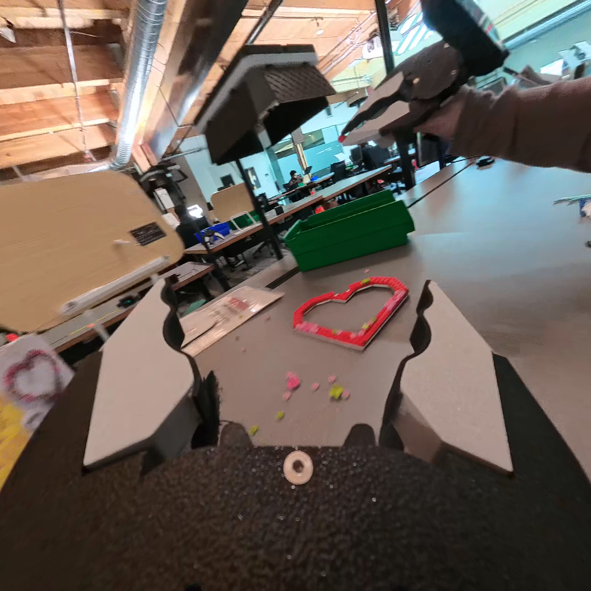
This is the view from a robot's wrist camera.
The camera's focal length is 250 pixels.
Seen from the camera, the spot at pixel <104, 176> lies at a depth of 53 cm.
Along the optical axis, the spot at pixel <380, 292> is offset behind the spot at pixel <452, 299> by 8 cm.
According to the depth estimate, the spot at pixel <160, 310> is 10 cm from the camera.
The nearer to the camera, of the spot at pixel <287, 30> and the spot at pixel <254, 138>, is the spot at pixel <254, 138>.
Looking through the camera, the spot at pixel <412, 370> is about 7 cm away.
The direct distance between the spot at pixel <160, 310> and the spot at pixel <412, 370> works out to 9 cm.
